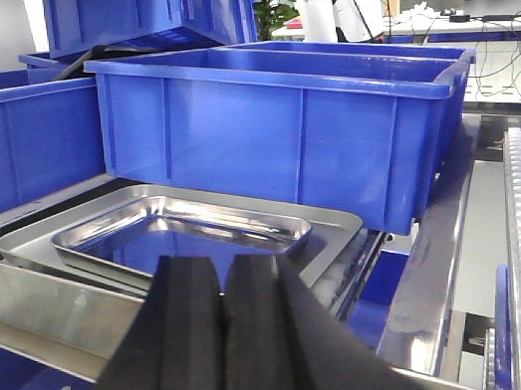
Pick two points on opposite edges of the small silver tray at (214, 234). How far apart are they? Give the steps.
True size ≈ 26.8 cm
Edges: (58, 249), (311, 226)
Size in the image = √((311 − 58)² + (249 − 226)²) = 254 px
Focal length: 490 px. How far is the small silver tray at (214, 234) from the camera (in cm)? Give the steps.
Depth = focal length × true size ÷ size in the image = 490 × 26.8 ÷ 254 = 51.7 cm
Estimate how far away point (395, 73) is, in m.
0.840
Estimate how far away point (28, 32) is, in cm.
121.2
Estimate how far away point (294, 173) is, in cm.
58.1
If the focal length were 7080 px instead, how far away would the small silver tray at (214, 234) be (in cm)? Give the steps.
Depth = focal length × true size ÷ size in the image = 7080 × 26.8 ÷ 254 = 747.0 cm
